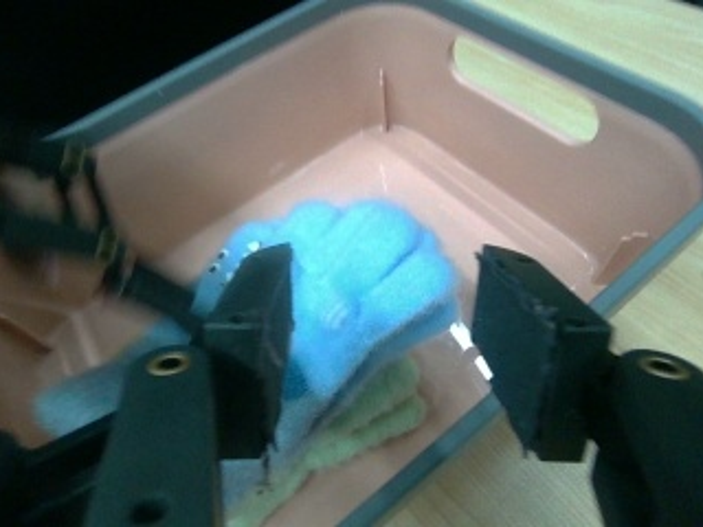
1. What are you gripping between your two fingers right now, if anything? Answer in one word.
Nothing
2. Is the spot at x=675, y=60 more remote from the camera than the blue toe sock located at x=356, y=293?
Yep.
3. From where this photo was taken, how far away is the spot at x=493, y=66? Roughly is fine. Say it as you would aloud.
Thirty-three centimetres.
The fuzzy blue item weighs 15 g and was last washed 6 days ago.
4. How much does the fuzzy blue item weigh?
The fuzzy blue item weighs 15 g.
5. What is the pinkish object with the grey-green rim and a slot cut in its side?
It is a plastic bin with a handle hole.
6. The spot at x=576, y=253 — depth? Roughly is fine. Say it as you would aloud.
Twenty-three centimetres.
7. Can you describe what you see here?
Black gripper fingers are open over a pinkish plastic bin on a light wooden surface, with a fuzzy bright blue fabric item and a green one inside the bin.
